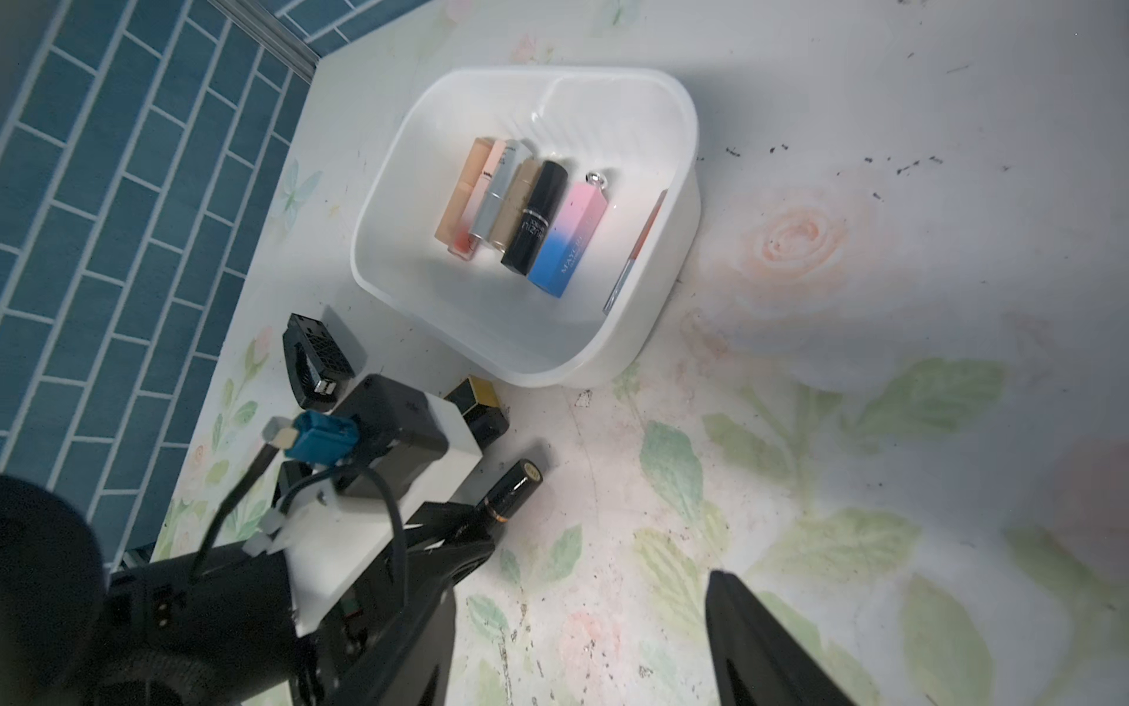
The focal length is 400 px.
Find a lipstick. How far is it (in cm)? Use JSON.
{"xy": [550, 185], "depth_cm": 28.0}
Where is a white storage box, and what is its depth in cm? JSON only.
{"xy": [613, 121], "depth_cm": 24.5}
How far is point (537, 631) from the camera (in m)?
0.231
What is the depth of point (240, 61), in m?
0.578
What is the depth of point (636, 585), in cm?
21.1
